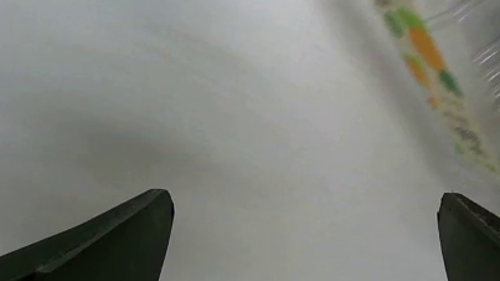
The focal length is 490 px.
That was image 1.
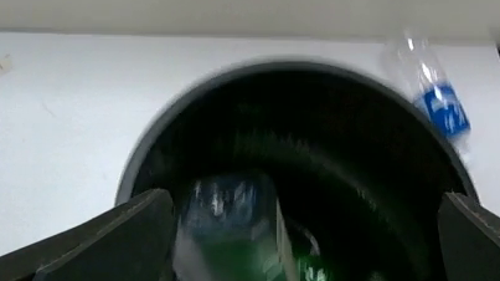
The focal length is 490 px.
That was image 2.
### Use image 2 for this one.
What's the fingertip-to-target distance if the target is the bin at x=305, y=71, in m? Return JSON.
{"result_m": 0.239}

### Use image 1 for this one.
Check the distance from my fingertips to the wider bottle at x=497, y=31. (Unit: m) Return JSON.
{"result_m": 0.150}

